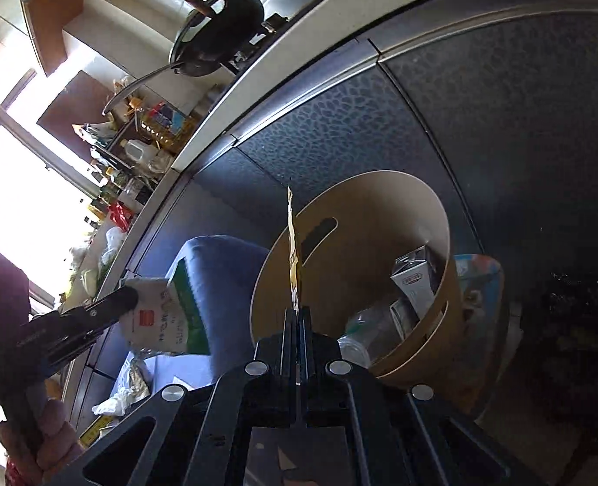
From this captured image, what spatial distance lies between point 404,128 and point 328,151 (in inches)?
5.45

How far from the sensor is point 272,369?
8.9cm

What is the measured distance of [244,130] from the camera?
0.442m

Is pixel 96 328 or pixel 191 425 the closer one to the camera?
pixel 191 425

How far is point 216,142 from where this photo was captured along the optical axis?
1.754ft

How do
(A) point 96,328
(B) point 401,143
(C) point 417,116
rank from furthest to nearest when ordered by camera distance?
(B) point 401,143
(C) point 417,116
(A) point 96,328

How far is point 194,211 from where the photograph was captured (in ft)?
2.697

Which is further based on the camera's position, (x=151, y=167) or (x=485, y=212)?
(x=151, y=167)

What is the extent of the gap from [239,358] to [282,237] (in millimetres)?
147

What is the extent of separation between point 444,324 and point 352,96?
0.255 m

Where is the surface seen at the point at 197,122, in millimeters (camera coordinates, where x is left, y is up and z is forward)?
(405, 484, 939)

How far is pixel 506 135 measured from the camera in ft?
0.639

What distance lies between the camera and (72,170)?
0.962 m

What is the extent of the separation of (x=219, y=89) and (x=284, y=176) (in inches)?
26.12

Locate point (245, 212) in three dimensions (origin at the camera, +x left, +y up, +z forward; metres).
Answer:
(0.175, 0.100, 0.866)

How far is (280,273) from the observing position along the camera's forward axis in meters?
0.305

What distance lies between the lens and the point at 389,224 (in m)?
0.288
